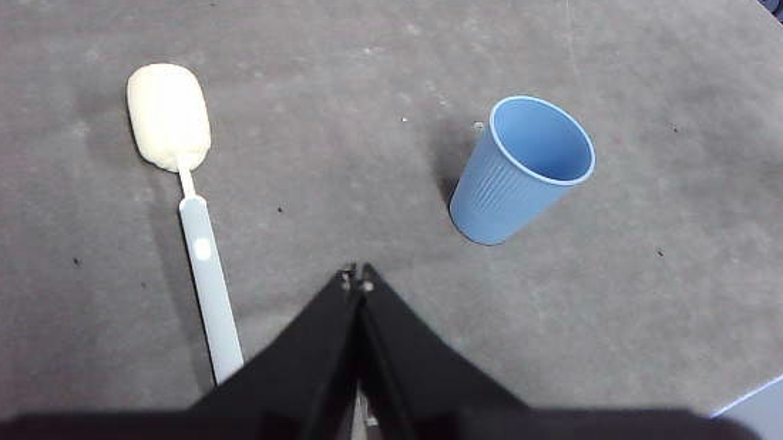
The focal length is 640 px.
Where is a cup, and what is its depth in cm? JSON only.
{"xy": [534, 154], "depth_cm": 51.3}
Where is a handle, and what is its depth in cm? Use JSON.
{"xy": [224, 346], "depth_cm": 40.7}
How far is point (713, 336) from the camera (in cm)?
54.5
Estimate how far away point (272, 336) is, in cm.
43.1
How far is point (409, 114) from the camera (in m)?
0.602
